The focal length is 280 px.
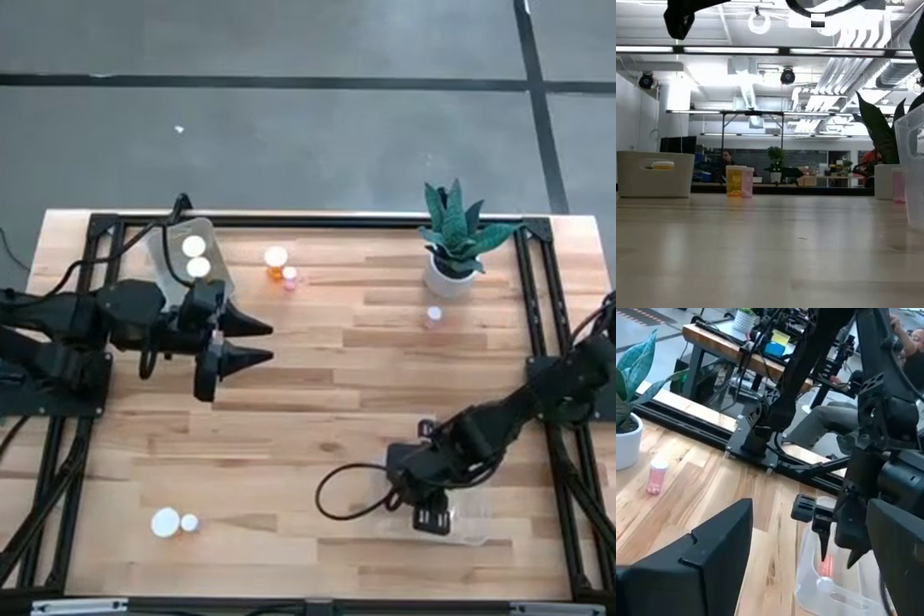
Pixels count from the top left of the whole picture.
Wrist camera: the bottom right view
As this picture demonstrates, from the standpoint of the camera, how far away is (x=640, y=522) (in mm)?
439

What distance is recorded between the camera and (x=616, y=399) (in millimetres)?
415

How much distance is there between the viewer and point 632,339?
3.302 meters

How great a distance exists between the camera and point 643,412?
0.669m

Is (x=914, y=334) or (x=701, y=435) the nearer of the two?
(x=914, y=334)

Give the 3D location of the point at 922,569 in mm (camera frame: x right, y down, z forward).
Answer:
(40, 28, 70)

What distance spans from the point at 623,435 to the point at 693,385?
144.9 centimetres

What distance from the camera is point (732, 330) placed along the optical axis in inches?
72.01

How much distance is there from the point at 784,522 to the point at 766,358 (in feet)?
4.335

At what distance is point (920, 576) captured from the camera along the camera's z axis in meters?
0.070

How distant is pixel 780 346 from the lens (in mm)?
1651

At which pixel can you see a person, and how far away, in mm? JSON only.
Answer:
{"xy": [916, 351], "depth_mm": 394}

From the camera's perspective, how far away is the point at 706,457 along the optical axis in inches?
25.09

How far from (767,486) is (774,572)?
222 mm

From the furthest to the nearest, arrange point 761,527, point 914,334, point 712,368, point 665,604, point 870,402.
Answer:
point 712,368
point 761,527
point 914,334
point 870,402
point 665,604

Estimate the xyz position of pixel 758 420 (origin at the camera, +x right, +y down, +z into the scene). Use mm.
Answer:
(-25, -96, 646)

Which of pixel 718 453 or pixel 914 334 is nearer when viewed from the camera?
pixel 914 334

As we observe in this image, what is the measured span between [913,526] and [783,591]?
395 millimetres
